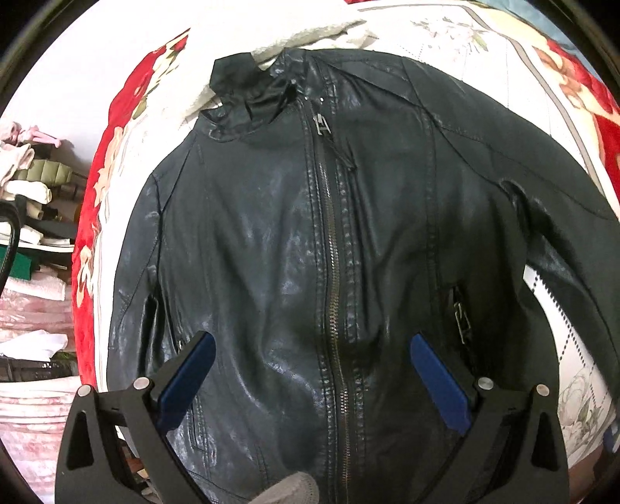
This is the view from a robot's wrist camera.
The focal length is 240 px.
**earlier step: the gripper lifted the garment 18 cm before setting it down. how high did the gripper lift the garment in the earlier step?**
18 cm

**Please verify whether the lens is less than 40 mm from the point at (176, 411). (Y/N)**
N.

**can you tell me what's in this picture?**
a black leather-look jacket is laid out on a white, red and floral cover, with the gripper's blue-padded fingers over it and piles of fabric off to the left.

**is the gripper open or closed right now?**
it's open

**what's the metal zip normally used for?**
fastening and unfastening the clothing

